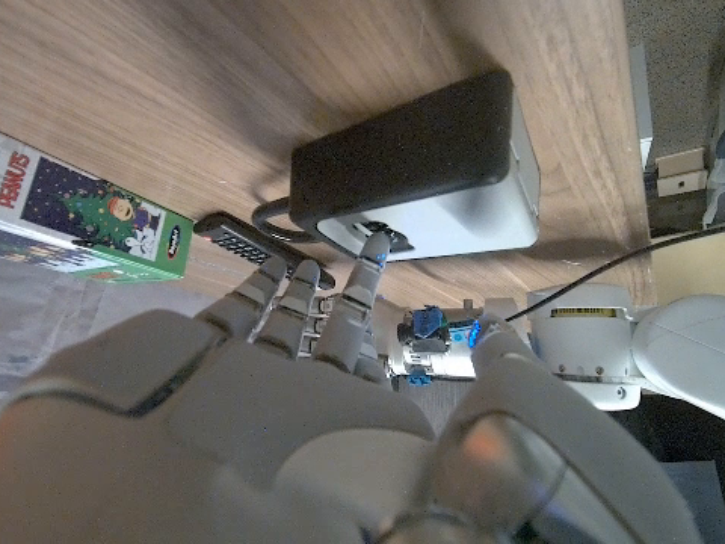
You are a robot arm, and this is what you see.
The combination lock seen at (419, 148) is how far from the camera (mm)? ~152 mm.
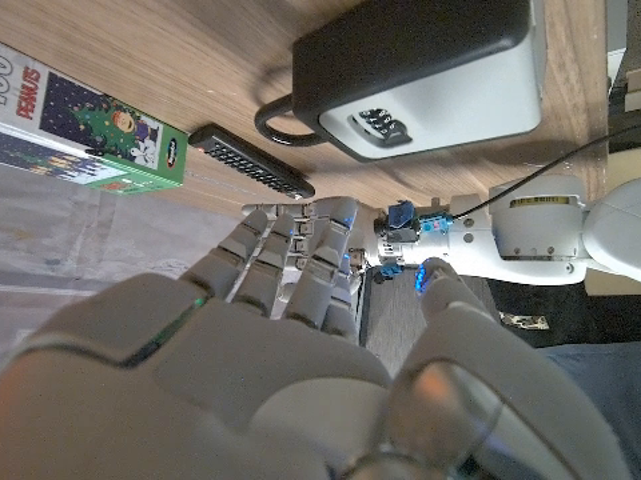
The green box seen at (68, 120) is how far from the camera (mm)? ~239 mm.
